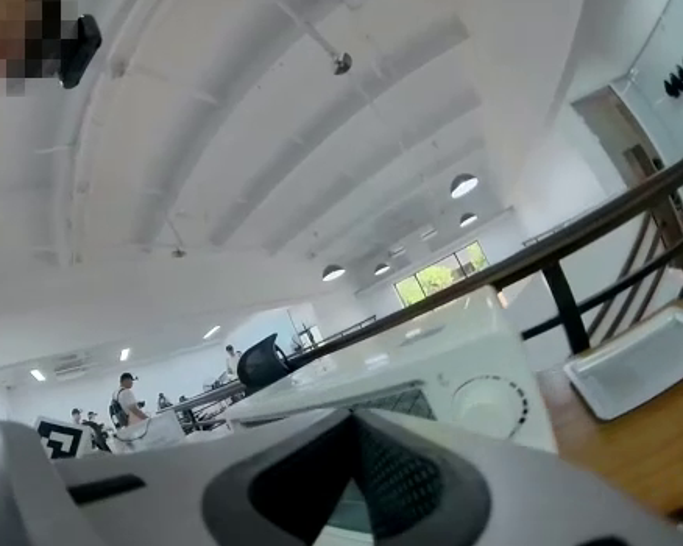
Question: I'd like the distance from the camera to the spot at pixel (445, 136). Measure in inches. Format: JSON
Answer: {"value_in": 149.6}

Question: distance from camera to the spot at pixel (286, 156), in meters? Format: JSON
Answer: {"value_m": 3.365}

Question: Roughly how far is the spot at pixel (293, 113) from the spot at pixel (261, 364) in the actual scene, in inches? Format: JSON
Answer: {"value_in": 121.0}

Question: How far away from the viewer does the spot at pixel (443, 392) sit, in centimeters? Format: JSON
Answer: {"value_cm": 15.1}

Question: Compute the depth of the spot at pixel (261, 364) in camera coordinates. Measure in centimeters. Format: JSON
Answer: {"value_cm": 90.9}

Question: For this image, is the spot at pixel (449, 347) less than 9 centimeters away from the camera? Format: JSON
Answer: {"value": false}

